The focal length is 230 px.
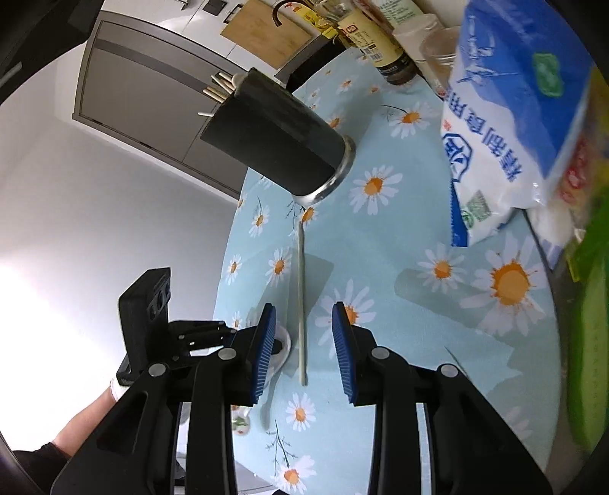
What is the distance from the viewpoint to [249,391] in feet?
0.219

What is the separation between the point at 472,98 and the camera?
0.287 ft

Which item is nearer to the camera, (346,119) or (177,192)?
(346,119)

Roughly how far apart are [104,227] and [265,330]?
1567 mm

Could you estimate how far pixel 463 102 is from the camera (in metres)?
0.098

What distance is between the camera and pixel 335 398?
6.53 inches

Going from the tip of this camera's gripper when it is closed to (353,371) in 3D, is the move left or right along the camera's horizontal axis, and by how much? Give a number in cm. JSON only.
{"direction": "right", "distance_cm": 1.7}

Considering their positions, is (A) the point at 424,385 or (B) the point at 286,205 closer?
(A) the point at 424,385

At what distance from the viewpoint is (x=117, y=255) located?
109.8 centimetres

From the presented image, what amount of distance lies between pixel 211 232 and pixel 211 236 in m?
0.030

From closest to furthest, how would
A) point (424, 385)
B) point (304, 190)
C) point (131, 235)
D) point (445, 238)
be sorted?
point (424, 385)
point (445, 238)
point (304, 190)
point (131, 235)

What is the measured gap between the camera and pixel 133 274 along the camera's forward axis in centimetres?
115.2

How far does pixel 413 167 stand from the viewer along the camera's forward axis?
191mm

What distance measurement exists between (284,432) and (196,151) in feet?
5.407

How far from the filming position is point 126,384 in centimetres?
15.5

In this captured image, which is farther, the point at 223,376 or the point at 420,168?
the point at 420,168

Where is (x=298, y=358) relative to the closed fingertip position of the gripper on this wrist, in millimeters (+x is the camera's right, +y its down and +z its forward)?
(-5, 68, 87)

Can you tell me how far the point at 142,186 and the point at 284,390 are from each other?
1.680 metres

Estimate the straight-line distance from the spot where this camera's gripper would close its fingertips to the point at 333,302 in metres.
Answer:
0.087

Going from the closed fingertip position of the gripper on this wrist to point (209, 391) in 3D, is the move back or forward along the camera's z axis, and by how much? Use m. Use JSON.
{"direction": "back", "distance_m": 0.071}

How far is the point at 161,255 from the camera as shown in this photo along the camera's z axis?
51.95 inches

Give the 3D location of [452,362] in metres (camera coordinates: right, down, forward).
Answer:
(0.095, 0.069, 0.113)

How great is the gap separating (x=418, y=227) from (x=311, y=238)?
0.130 meters

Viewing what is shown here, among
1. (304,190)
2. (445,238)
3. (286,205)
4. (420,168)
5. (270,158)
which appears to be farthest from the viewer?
(286,205)

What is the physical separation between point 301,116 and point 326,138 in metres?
0.041

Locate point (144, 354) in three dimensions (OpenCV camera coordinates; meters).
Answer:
(-0.139, 0.090, 0.158)

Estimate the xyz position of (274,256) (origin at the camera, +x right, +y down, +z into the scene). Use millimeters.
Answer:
(-38, 6, 319)
